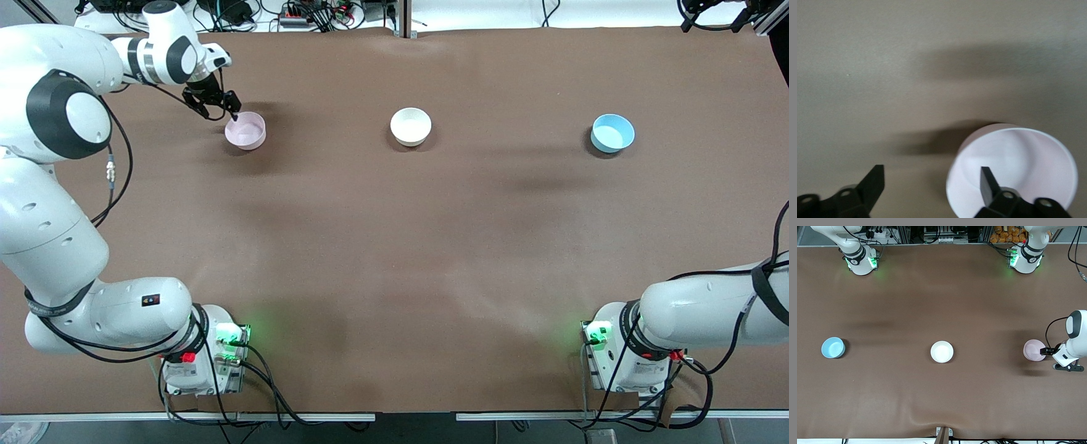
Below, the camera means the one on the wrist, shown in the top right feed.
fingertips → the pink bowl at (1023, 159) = 106 mm
